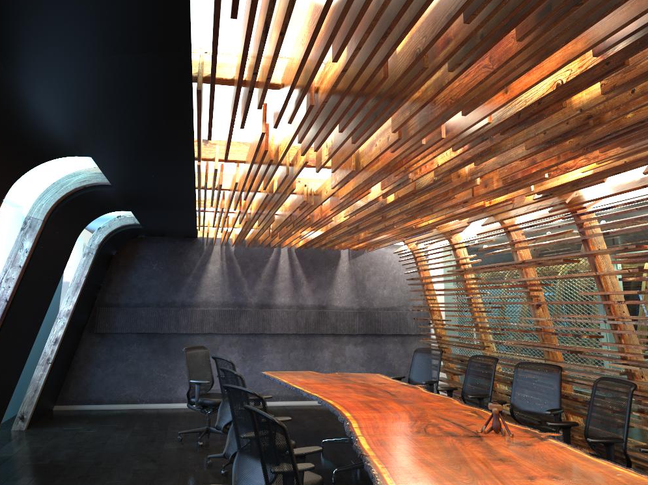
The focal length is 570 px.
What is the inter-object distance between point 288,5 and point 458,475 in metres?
3.02

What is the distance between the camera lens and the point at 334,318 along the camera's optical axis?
456 inches

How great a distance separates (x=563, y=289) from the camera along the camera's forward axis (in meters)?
8.10

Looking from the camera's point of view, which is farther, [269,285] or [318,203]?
[269,285]

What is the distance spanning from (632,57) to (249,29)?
1.86 m

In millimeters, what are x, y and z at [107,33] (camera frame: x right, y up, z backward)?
(-1020, 980, -2581)

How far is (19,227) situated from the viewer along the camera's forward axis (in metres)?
9.12

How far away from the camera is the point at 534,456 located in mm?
4266

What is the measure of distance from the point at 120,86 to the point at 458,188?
3.45 meters

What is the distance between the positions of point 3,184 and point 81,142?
756 millimetres

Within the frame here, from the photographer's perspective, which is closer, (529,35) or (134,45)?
(529,35)

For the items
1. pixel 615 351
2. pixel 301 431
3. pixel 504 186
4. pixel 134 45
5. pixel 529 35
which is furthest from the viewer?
pixel 301 431

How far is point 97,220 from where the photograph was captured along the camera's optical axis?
12542 millimetres

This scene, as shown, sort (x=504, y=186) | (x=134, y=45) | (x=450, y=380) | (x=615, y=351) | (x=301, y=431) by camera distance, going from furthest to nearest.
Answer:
(x=450, y=380) → (x=301, y=431) → (x=615, y=351) → (x=504, y=186) → (x=134, y=45)

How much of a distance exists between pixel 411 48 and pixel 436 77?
17.2 inches

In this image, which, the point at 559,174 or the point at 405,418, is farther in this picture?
the point at 405,418

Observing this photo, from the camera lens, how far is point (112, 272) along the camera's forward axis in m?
10.8

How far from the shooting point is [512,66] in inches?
102

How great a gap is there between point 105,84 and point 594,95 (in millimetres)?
2767

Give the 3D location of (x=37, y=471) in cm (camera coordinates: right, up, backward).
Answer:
(-315, -249, -672)

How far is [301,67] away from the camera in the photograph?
104 inches

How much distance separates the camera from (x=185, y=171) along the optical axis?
17.6 ft

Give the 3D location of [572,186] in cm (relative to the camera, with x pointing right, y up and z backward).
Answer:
(227, 51, -520)
